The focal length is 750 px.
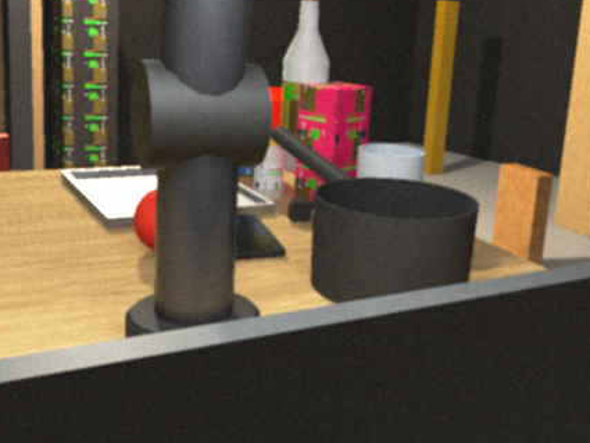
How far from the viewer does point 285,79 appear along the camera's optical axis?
1268 millimetres

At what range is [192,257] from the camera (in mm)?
578

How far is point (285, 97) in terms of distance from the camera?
4.178ft

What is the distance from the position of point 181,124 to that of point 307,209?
0.468m

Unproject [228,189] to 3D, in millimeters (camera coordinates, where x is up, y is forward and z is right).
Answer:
(24, 577, -49)

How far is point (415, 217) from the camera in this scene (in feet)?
2.781

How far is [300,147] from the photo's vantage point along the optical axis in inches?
35.72

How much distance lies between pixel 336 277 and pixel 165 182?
22.4 centimetres

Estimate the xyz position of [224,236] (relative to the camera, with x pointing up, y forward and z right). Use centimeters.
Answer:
(-1.1, 58.4, -5.3)

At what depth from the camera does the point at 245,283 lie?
77.8 centimetres

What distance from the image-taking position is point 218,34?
0.522m

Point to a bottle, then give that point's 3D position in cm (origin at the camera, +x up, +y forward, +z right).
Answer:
[270,172], at (7.0, 109.1, -3.5)

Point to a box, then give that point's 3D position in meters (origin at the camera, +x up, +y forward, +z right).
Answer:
(331,128), at (0.130, 1.046, 0.050)

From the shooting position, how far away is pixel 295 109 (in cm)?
126.4

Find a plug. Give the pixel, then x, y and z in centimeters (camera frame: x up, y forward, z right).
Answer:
(300, 210), at (1.5, 99.1, 0.8)
